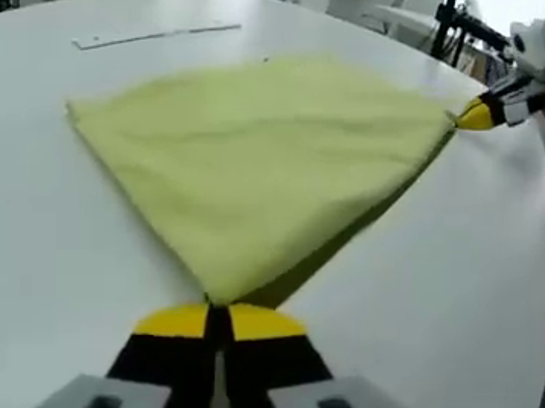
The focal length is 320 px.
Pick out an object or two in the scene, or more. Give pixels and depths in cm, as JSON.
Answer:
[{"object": "yellow garment", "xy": [259, 157], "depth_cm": 19.8}, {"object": "thin pale strip", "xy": [156, 37], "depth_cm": 40.9}]

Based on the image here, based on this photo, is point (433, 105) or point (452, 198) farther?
point (433, 105)

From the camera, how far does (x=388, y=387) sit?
0.390 ft

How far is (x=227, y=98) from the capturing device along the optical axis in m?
0.267

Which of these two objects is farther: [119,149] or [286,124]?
[286,124]

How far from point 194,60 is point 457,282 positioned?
0.354 metres

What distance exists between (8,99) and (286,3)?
2.744ft

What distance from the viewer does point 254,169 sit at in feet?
0.618

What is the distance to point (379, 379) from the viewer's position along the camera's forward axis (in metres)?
0.122

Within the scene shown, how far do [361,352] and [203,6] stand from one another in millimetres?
729

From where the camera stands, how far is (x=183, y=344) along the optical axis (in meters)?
0.085

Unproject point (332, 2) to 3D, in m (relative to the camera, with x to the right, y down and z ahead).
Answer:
(1.079, -3.090, 4.271)

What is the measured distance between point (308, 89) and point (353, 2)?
16.192ft

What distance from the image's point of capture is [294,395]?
6.5cm

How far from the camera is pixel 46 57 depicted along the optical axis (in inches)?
12.34

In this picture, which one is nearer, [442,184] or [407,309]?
[407,309]

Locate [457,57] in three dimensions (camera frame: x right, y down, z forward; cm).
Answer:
(118.3, -83.7, 158.5)

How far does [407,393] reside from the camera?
0.117m
